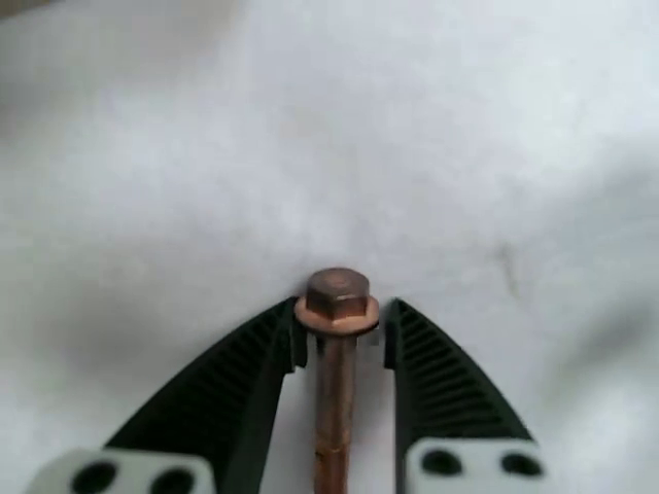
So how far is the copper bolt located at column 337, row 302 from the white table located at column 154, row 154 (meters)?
0.061
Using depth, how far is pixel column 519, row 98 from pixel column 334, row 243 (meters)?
0.062
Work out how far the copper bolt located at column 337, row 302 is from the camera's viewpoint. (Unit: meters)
0.120
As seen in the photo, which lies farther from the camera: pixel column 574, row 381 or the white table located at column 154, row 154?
pixel column 574, row 381
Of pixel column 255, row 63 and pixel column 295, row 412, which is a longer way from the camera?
pixel column 295, row 412
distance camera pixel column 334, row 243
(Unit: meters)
0.132
